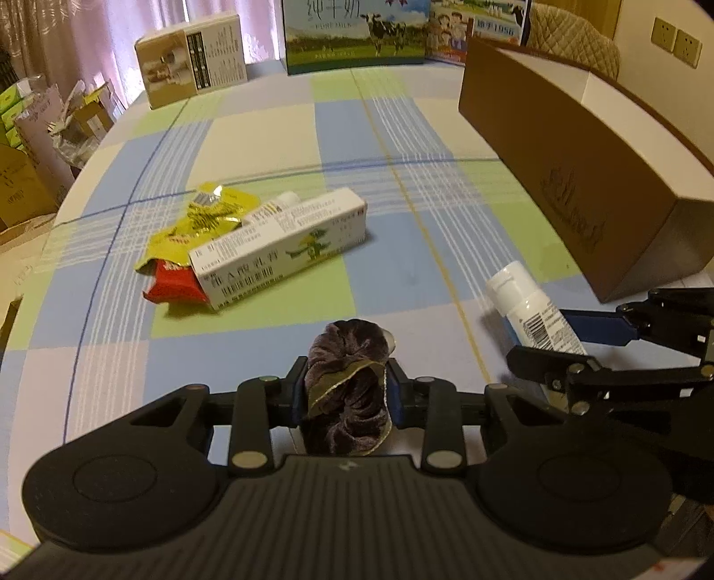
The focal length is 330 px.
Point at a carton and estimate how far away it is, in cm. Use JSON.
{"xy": [286, 250], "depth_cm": 21.4}
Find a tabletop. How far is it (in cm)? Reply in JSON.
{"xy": [268, 134], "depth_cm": 36.1}
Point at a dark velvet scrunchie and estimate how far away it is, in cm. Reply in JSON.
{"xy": [346, 379], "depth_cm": 12.9}
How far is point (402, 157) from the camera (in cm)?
32.8
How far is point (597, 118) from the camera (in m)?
0.18
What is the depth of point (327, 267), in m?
0.24
